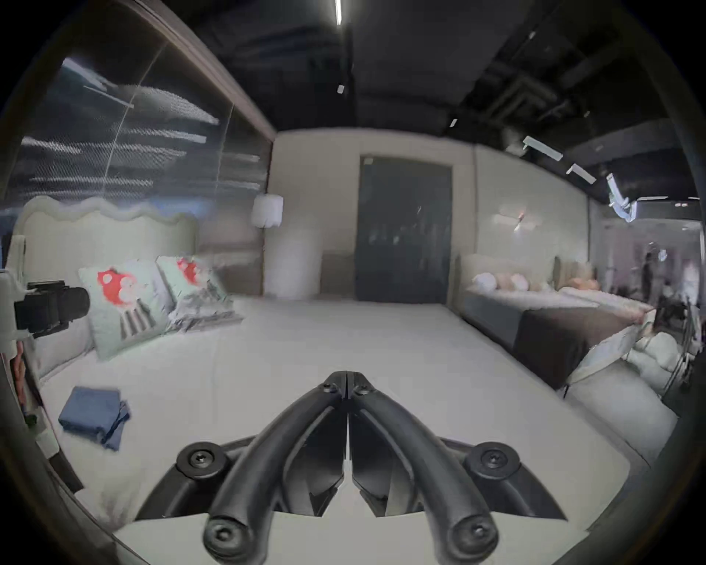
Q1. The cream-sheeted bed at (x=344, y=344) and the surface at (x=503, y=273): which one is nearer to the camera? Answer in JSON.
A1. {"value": "cream-sheeted bed at (x=344, y=344)"}

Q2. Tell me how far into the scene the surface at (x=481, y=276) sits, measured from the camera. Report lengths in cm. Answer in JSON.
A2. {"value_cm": 253.5}

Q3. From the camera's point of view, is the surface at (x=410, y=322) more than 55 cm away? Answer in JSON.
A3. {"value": true}

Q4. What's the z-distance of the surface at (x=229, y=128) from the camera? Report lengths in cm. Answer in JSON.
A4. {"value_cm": 159.2}

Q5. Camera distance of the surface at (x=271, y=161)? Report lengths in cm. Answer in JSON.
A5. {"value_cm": 275.2}

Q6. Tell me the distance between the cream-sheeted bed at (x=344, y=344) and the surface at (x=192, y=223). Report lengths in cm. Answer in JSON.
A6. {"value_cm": 158.4}

